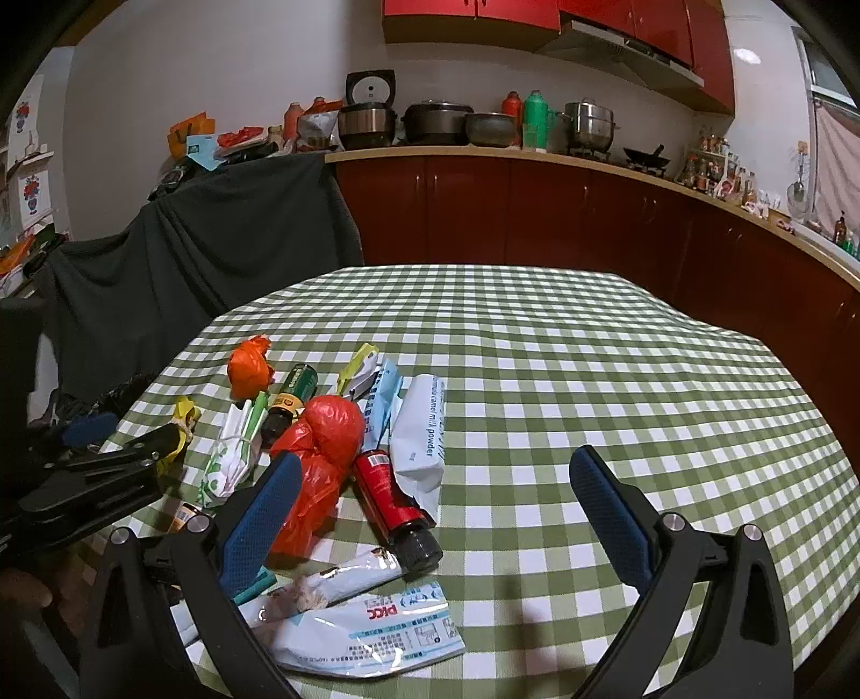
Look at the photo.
What is the depth value of the blue-and-white pouch at column 371, row 635? No need to be exact. Use a full sentence.
The distance between the lens and the blue-and-white pouch at column 371, row 635 is 0.10 m.
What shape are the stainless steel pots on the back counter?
Round, roughly cylindrical
Could you tell me the width of the white milk powder bag at column 422, row 430? No need to be exact. Use a full sentence.
The white milk powder bag at column 422, row 430 is roughly 0.03 m across.
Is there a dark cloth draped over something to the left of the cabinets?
Yes, a dark cloth hangs down there.
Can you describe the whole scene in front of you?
I'm looking at a kitchen with a table covered by a checkered cloth, with bottles, bags and packets gathered on its left side. Behind it, a curved counter with dark red cabinets holds pots, cookers and bottles. My gripper's jaws are open in the foreground.
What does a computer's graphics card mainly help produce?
Images on the screen
